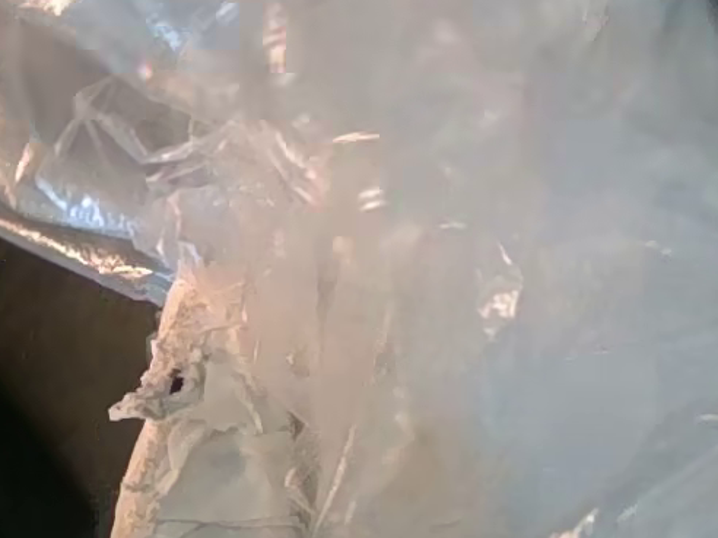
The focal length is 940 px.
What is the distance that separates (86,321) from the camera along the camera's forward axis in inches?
27.68

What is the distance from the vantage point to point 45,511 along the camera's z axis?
0.617 m

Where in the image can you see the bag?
(501, 273)

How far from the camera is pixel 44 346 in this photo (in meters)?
0.714

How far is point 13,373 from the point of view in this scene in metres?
0.724

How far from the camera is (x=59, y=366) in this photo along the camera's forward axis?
0.718 m
